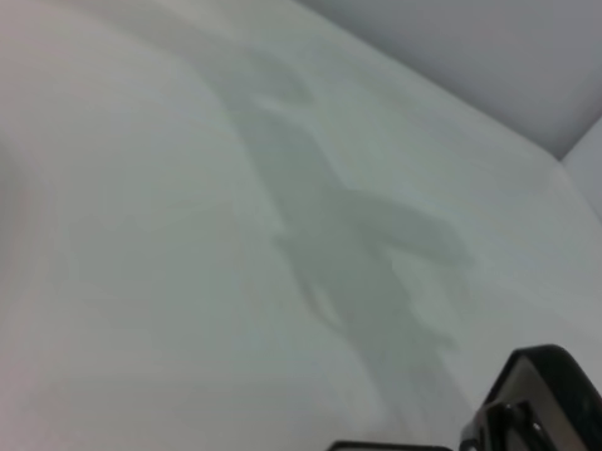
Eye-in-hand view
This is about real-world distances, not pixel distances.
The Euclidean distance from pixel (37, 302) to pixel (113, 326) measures three centimetres.
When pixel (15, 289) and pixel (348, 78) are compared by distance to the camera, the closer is pixel (15, 289).
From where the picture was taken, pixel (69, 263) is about twenty-eight centimetres away.
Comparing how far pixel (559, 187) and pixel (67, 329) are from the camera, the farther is pixel (559, 187).
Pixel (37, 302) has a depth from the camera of twenty-six centimetres.
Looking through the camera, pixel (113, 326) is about twenty-seven centimetres away.
